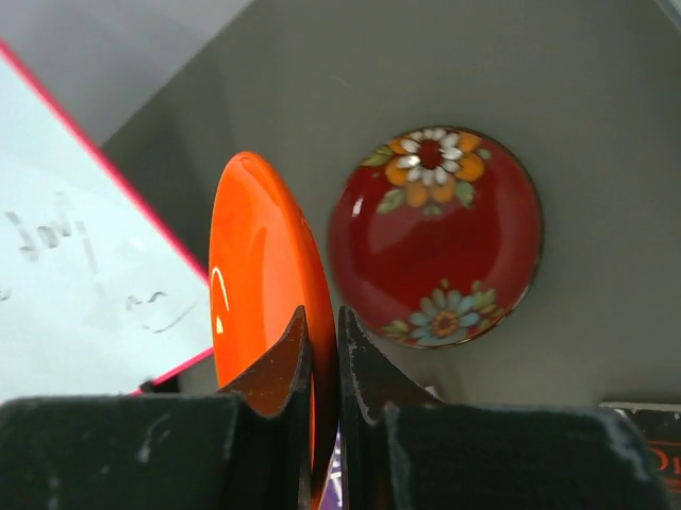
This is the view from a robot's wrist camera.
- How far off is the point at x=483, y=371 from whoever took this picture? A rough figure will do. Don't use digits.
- twenty-eight centimetres
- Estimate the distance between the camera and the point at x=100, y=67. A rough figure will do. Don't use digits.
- forty-seven centimetres
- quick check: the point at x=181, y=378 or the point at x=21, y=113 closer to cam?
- the point at x=21, y=113
